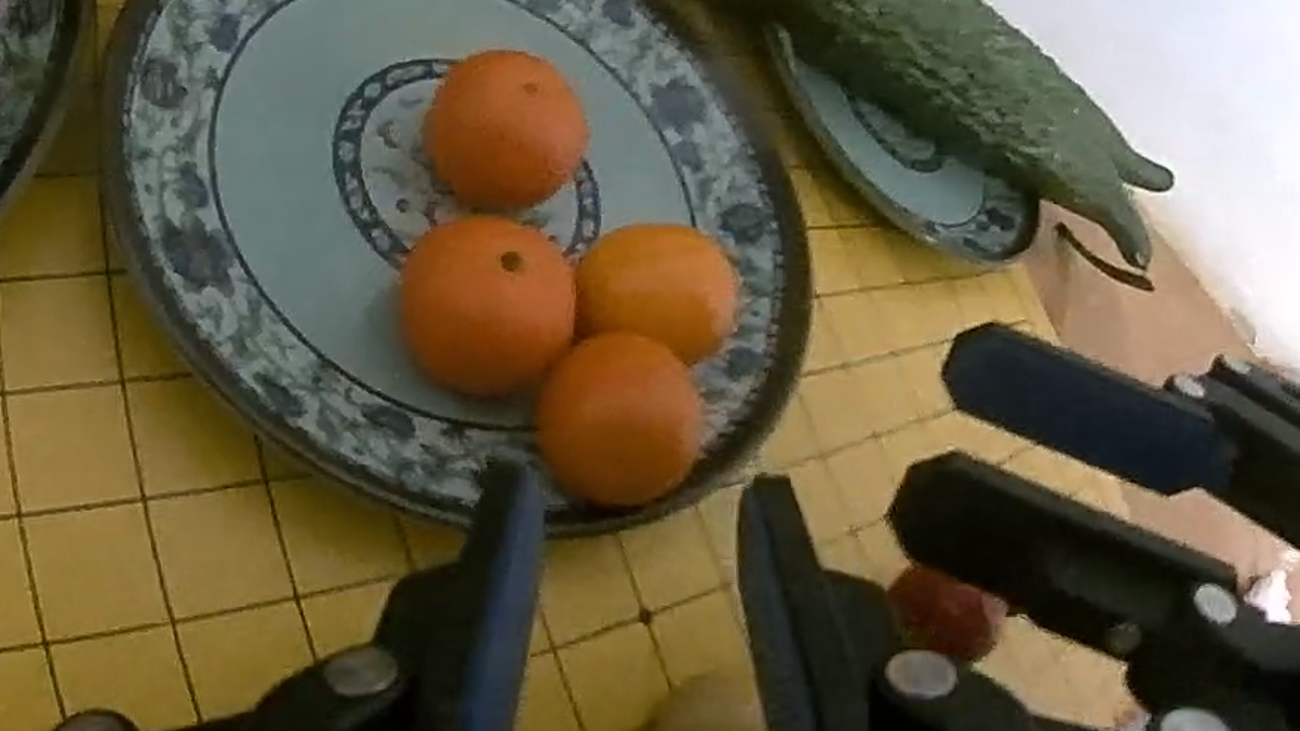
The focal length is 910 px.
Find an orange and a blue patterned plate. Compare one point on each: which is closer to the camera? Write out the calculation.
Orange: at (487, 289), depth ≈ 16.3 cm
Blue patterned plate: at (948, 201), depth ≈ 32.5 cm
Comparison: 16.3 < 32.5
Closer: orange
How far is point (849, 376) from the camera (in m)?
0.255
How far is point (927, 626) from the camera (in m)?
0.197
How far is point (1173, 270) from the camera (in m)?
0.467
